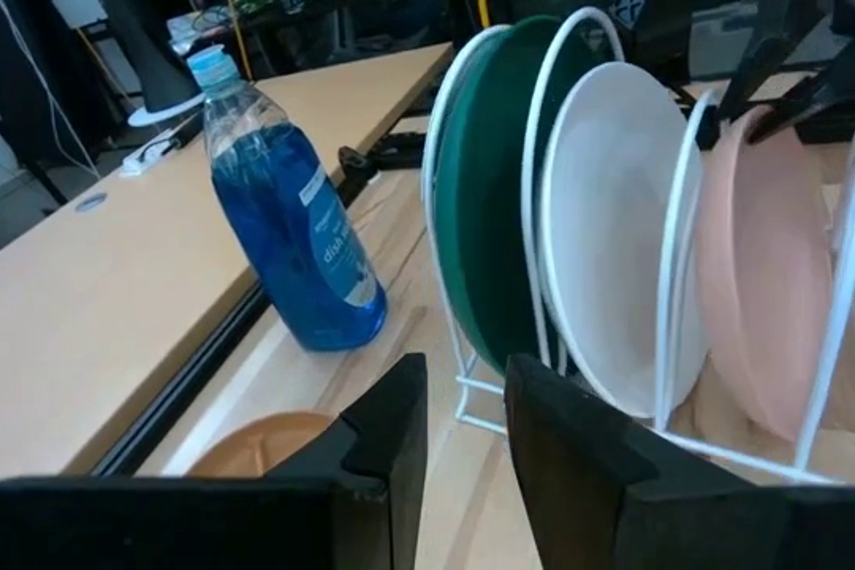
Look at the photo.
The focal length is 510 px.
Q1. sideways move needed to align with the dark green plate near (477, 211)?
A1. 0.028 m to the right

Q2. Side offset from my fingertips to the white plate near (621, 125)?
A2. 0.123 m to the right

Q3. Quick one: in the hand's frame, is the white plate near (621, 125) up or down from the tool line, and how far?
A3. 0.043 m up

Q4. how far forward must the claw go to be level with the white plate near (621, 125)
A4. 0.237 m

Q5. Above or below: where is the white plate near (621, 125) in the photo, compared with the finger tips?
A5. above

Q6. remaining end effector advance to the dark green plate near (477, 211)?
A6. 0.184 m

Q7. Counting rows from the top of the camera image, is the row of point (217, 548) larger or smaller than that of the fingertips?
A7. larger

